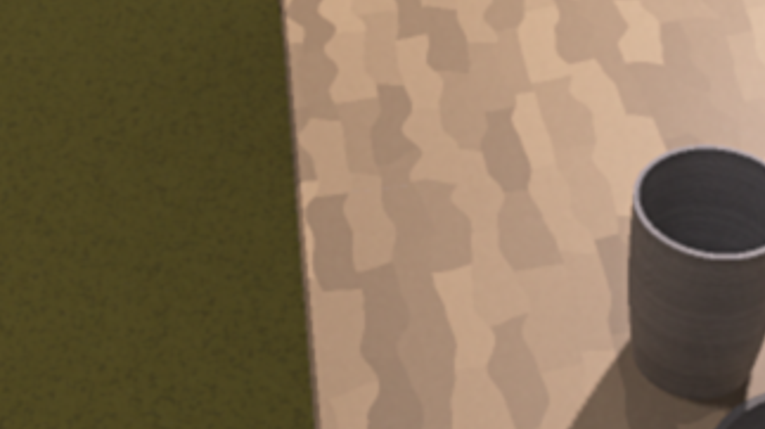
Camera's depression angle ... 44 deg
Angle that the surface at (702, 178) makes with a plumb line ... 1 deg
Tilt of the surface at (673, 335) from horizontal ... 86 deg
